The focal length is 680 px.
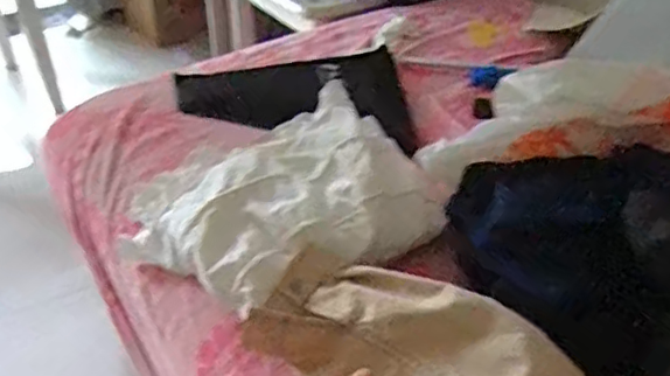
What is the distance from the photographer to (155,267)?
2.327 feet

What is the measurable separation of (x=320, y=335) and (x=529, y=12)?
33.91 inches

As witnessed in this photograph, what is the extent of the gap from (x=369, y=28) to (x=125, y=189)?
52.3cm

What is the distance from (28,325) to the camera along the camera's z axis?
1134mm

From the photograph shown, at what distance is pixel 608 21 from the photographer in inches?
40.61

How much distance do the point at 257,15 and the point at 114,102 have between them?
2.228 feet

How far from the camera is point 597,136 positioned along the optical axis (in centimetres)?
67.1

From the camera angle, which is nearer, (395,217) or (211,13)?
(395,217)

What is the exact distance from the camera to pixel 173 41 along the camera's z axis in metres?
2.221

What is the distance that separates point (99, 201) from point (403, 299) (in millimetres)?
446

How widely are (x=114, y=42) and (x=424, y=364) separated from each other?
190.9 cm

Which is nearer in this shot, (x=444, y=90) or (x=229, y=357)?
(x=229, y=357)

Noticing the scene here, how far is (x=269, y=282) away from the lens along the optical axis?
609 mm

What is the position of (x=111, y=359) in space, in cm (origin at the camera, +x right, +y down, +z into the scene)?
(-39.3, 30.1, 119.3)

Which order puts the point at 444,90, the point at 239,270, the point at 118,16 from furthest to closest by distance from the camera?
the point at 118,16, the point at 444,90, the point at 239,270

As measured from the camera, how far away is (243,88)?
0.993 metres

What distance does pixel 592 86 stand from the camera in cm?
63.0

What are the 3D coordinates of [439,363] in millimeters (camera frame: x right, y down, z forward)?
(82, 138, 531)

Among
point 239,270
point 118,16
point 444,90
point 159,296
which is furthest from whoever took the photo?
point 118,16

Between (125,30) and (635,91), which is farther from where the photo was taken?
(125,30)

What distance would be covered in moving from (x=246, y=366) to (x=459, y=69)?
600 millimetres

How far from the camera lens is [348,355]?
54.9 centimetres

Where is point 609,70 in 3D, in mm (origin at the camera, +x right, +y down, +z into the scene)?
(253, -108, 624)
